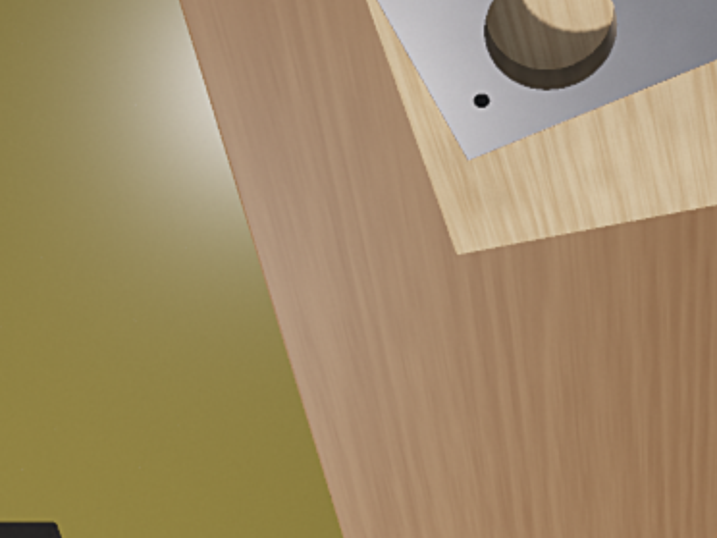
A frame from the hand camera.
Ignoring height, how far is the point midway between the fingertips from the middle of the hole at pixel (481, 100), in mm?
61
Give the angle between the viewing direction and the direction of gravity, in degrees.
39
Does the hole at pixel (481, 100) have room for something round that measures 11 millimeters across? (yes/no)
no
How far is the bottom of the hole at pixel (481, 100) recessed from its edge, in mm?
12
